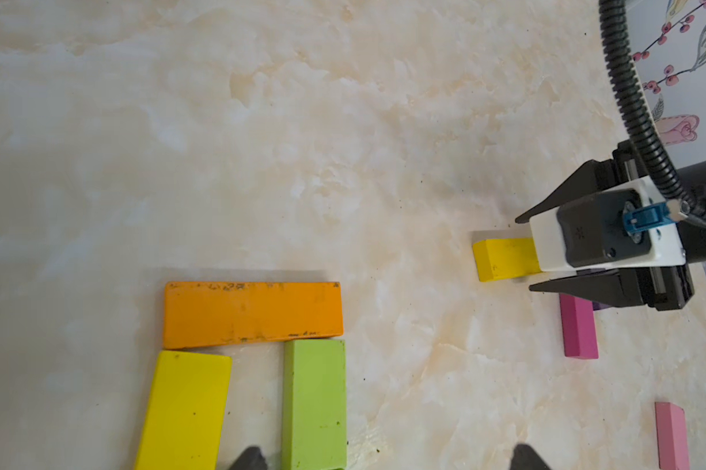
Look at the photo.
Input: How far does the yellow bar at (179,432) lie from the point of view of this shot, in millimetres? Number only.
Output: 162
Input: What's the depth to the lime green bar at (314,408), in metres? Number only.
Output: 0.195
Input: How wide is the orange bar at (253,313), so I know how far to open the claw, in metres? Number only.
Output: 0.028
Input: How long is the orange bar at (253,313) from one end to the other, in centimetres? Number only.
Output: 8.5
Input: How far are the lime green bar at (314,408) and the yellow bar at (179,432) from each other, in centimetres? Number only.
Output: 6.0
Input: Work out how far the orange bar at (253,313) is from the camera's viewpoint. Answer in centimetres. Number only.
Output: 19.1
